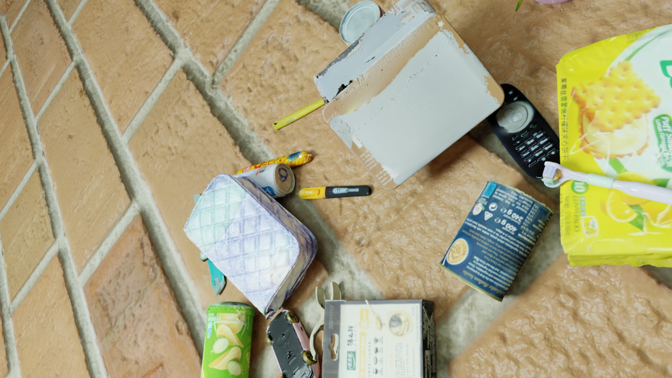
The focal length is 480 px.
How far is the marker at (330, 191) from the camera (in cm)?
70.3
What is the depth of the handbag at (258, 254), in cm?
70.5
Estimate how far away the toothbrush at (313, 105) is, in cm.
77.1
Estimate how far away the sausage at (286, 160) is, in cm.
78.8
